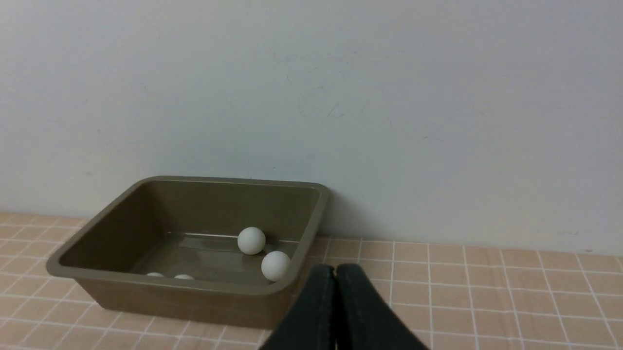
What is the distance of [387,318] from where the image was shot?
8.6cm

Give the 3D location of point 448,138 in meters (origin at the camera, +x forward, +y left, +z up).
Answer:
(0.534, -0.153, 0.054)

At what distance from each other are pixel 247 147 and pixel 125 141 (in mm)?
200

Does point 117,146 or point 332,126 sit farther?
point 117,146

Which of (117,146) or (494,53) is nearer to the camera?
(494,53)

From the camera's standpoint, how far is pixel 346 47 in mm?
499

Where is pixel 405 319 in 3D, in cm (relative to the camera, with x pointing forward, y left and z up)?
(50.9, -9.7, -15.7)

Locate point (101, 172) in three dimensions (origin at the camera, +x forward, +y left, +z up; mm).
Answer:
(711, 352, 17)

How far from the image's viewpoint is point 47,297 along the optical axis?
2.074 ft

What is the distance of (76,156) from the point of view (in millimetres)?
704

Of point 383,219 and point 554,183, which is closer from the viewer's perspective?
point 554,183

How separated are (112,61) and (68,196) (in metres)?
0.30

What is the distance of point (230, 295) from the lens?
448 mm

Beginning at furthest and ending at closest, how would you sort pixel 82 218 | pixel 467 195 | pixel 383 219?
pixel 82 218
pixel 383 219
pixel 467 195

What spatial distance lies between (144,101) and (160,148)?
0.246 ft

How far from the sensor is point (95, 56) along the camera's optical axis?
58.8cm

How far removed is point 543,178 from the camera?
1.770ft

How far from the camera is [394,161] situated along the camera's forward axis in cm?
56.9

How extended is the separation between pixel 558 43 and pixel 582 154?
14.1 cm

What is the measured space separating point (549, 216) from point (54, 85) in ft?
2.29

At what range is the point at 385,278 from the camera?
0.57 metres

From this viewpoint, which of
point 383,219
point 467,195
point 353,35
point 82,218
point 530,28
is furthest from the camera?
point 82,218

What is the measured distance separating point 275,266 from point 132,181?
31.2cm
